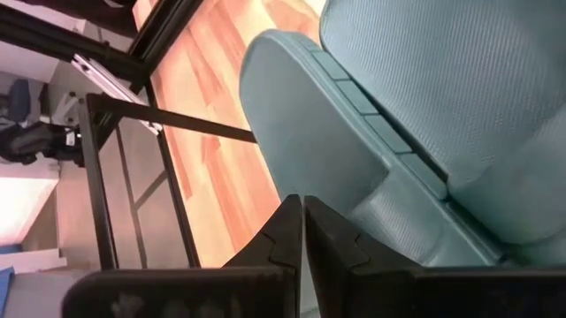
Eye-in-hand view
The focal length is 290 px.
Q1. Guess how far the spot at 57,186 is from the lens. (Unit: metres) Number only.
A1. 3.413

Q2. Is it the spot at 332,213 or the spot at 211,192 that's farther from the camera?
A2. spot at 211,192

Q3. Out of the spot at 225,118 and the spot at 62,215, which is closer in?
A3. spot at 225,118

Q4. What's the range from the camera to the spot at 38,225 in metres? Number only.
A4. 3.387

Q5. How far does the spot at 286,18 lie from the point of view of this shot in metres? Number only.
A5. 0.305

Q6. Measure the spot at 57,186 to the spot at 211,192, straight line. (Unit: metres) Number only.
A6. 4.036

